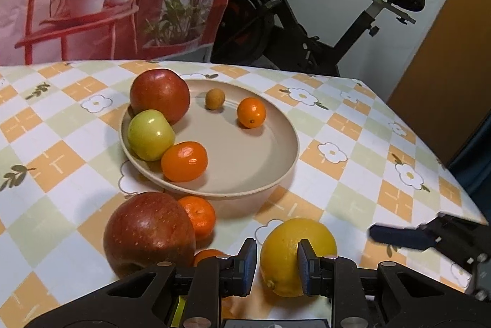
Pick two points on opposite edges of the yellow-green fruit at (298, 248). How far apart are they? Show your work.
Actual size ≈ 5.7 cm
Edge pixels: (267, 286), (320, 223)
Apparent size = √((320 - 267)² + (286 - 223)²) = 82 px
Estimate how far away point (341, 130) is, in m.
0.408
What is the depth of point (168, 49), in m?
0.985
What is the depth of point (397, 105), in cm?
82.2
